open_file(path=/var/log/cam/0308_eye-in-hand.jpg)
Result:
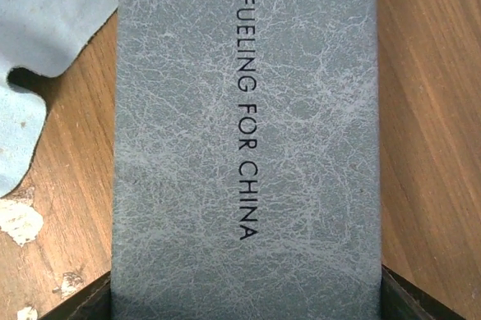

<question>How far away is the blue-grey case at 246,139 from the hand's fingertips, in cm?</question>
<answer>4.5 centimeters</answer>
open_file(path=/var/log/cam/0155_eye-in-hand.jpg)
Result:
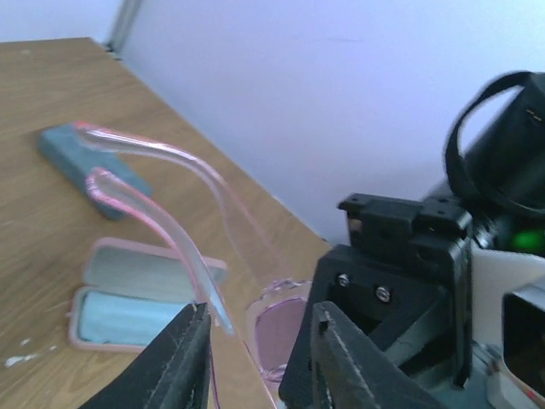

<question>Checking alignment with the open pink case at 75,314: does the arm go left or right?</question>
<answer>left</answer>
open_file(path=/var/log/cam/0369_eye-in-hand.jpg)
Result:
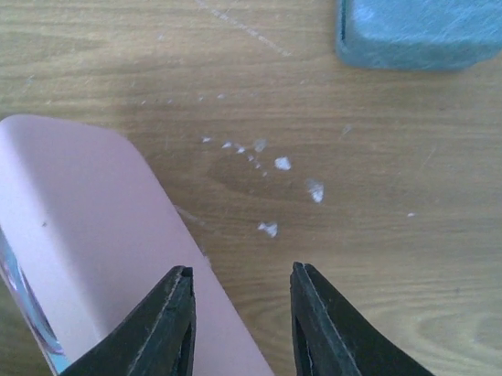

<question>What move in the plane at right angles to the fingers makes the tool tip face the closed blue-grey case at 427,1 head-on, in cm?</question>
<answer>7.4 centimeters to the right and 6.7 centimeters up</answer>
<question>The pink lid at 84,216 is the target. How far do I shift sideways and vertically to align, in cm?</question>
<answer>4.6 centimeters to the left and 1.2 centimeters up</answer>
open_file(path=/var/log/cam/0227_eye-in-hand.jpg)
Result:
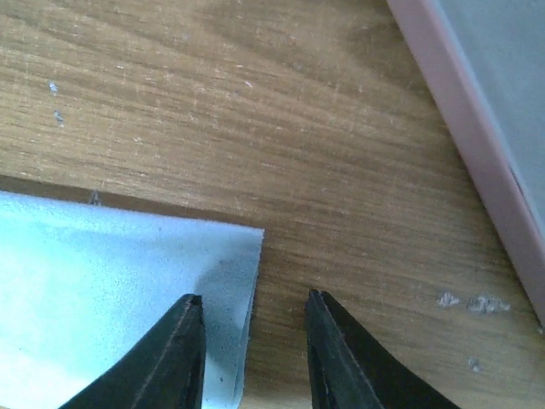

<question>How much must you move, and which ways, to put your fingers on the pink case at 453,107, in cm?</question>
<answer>4.4 centimeters to the right, 5.3 centimeters up and 0.8 centimeters forward</answer>
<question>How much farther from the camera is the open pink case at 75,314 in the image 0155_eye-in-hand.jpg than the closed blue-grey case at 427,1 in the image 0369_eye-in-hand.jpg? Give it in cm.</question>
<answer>26.5 centimeters</answer>
